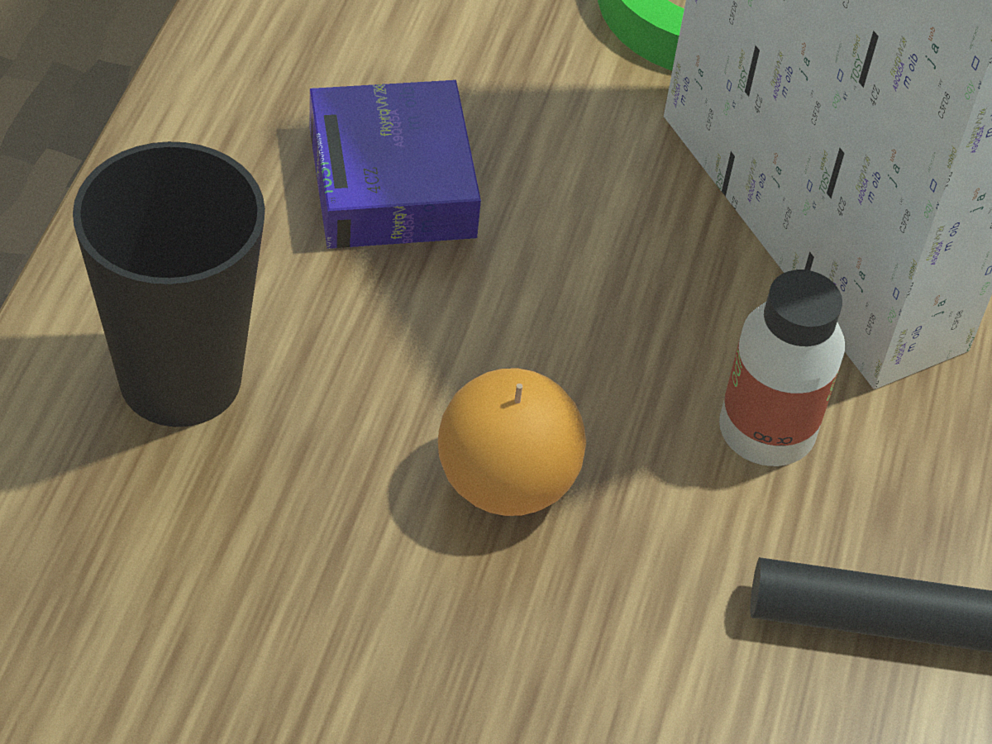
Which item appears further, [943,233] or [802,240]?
[802,240]

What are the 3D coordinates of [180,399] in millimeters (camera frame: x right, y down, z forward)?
(-132, 12, 905)

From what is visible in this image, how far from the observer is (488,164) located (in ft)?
3.382

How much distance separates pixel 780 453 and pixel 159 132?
0.333 metres

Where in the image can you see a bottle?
[784,370]

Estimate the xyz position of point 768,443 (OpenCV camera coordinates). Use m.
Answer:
(0.116, 0.030, 0.922)

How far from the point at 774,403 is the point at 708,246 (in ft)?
0.430

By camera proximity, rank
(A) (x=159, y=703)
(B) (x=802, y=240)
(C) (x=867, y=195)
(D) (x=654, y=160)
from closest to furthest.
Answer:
(A) (x=159, y=703) < (C) (x=867, y=195) < (B) (x=802, y=240) < (D) (x=654, y=160)

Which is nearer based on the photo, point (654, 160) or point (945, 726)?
point (945, 726)

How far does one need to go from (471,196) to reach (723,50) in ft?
0.433

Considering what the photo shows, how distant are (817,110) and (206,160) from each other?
0.261 metres

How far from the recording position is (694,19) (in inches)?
39.23

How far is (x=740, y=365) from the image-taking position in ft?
2.967

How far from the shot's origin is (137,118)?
3.385 feet

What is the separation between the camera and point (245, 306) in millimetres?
879

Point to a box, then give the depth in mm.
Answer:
(393,164), 989 mm

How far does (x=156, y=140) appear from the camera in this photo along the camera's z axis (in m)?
1.024

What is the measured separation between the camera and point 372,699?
2.791 feet

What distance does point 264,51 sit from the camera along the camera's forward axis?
1066 millimetres
